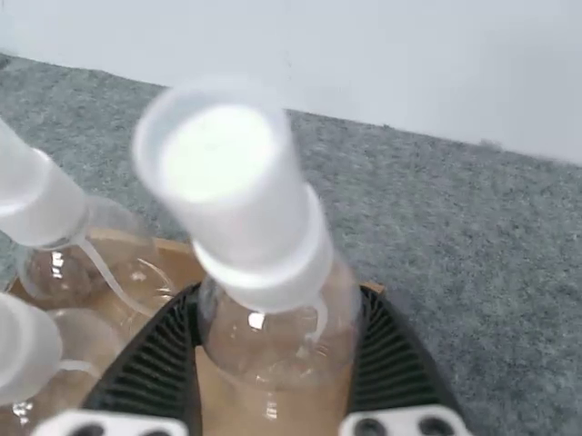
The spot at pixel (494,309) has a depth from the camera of 8.5 in.
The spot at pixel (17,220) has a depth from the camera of 4.4 in.
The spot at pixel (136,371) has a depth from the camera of 3.5 in.
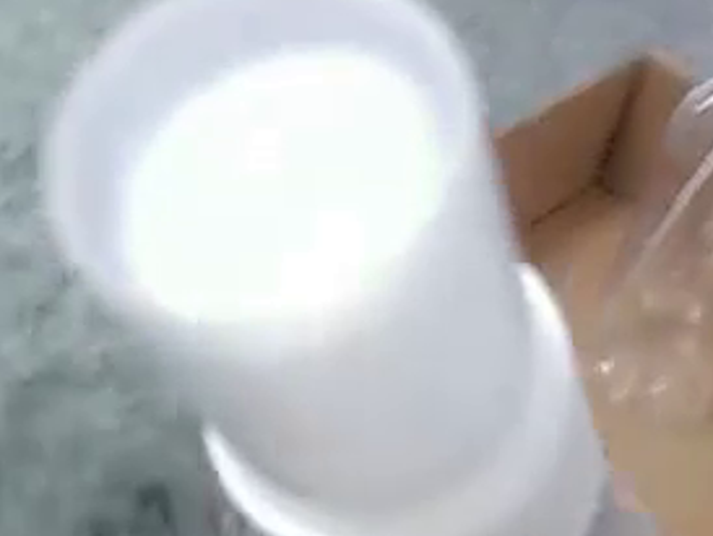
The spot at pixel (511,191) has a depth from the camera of 13.5 in.
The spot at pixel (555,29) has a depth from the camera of 18.2 in.
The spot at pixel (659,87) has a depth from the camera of 14.2 in.
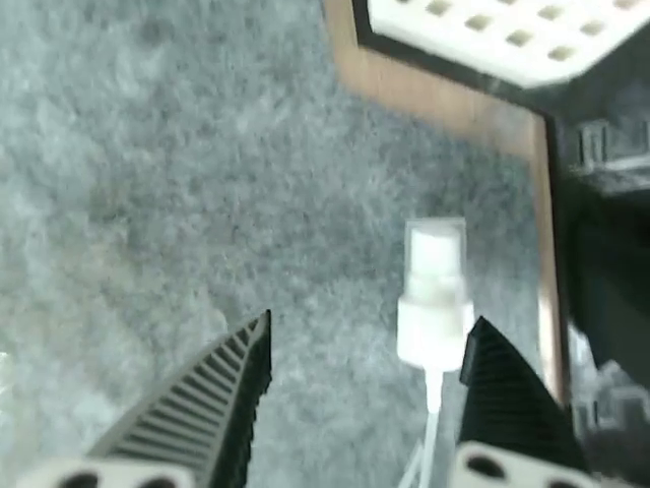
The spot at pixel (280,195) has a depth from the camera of 5.5 in.
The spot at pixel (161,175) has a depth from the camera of 5.6 in.
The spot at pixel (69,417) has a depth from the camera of 7.0 in.
